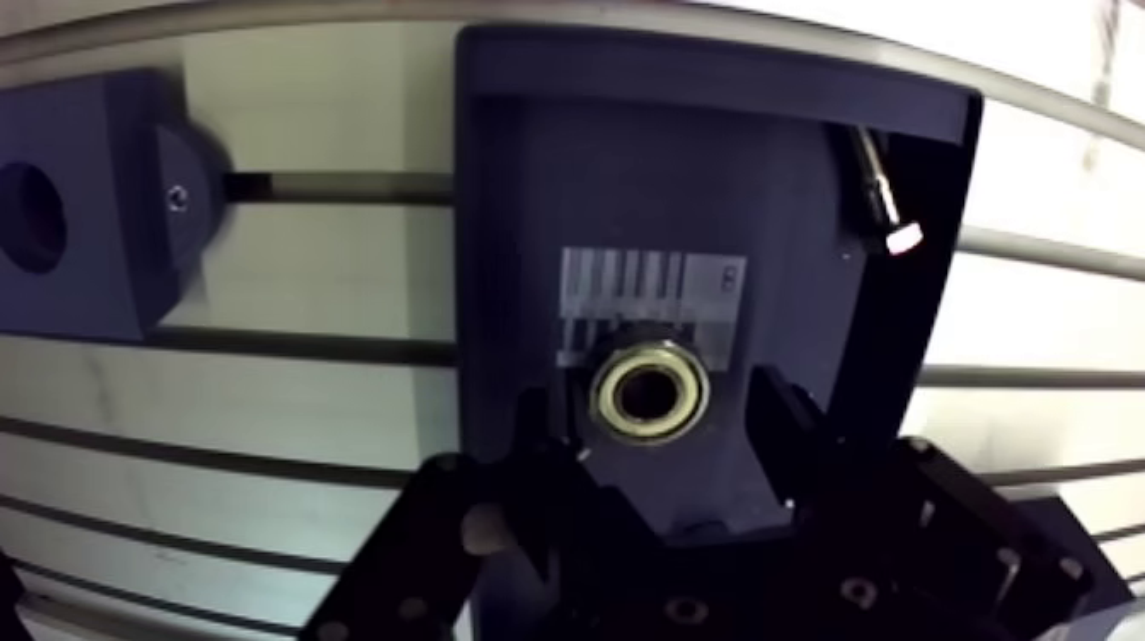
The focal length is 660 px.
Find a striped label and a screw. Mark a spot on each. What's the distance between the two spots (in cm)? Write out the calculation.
Striped label: pixel (673, 288), depth ≈ 17.5 cm
Screw: pixel (176, 195), depth ≈ 16.0 cm
Offset in the image plane ≈ 14.1 cm
Depth offset = 17.5 - 16.0 = 1.5 cm
Distance = sqrt(offset in the image plane^2 + depth offset^2) = sqrt(14.1^2 + 1.5^2) = 14.2 cm
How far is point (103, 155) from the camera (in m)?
0.136
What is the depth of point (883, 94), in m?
0.129
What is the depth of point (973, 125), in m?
0.129
